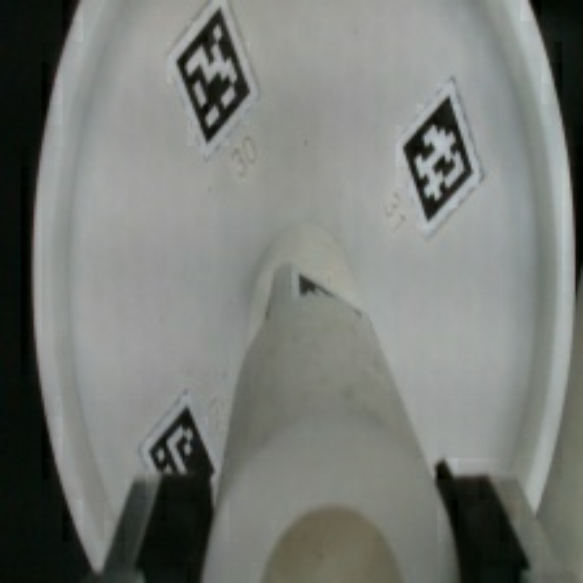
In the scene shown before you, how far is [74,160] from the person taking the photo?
15.6 cm

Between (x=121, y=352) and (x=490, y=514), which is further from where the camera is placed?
(x=121, y=352)

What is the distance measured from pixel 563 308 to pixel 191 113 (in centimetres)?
14.8

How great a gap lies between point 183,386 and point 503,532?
0.418 feet

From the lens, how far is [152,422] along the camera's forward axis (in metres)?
0.172

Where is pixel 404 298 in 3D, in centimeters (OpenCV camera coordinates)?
(4.4, 0.3, 16.6)

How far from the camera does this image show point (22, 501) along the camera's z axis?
18.0 centimetres

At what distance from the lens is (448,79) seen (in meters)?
0.154

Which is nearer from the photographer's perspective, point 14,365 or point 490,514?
point 490,514

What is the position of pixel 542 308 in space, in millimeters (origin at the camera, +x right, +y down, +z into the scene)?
(98, 5, 164)

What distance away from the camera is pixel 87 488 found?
0.561 ft

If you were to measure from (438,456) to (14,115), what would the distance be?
0.187m

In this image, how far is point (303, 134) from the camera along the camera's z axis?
0.157 m

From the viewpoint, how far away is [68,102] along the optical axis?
15.1 centimetres

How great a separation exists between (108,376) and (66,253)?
0.103ft

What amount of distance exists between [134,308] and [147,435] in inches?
1.23

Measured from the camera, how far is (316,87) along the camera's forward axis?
0.154 m

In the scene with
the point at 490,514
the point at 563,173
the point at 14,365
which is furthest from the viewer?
the point at 14,365

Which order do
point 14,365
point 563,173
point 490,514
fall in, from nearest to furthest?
point 490,514 < point 563,173 < point 14,365

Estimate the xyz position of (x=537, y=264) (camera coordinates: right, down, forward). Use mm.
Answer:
(96, -5, 164)

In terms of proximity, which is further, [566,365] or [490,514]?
[566,365]

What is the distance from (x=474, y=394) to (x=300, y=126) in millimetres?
95

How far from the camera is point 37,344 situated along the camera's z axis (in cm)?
15.9
